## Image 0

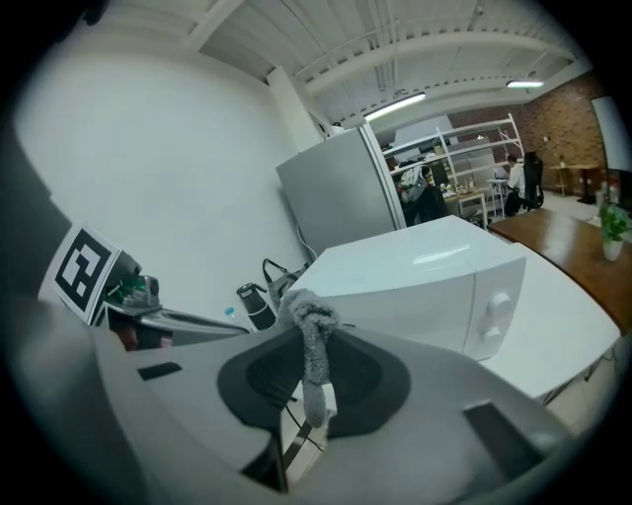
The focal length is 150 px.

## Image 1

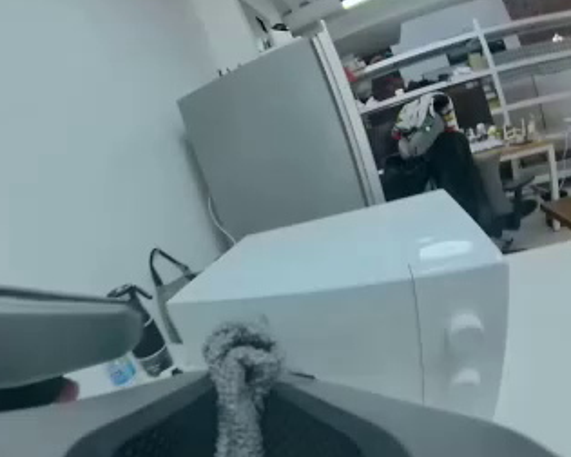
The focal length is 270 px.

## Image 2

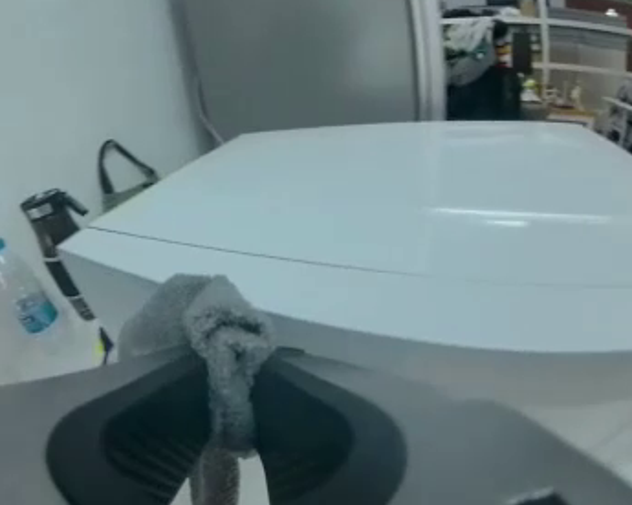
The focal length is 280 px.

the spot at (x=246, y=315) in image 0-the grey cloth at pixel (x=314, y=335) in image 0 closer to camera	The grey cloth at pixel (x=314, y=335) in image 0
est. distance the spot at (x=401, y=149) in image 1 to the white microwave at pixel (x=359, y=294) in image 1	156.1 cm
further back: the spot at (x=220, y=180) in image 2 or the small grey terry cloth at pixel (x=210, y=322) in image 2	The spot at (x=220, y=180) in image 2
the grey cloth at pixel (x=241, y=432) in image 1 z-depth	8.5 cm
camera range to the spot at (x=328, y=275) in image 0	34.3 cm
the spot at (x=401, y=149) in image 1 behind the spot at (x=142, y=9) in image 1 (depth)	71.3 cm
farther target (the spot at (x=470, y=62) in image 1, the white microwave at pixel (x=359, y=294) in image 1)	The spot at (x=470, y=62) in image 1
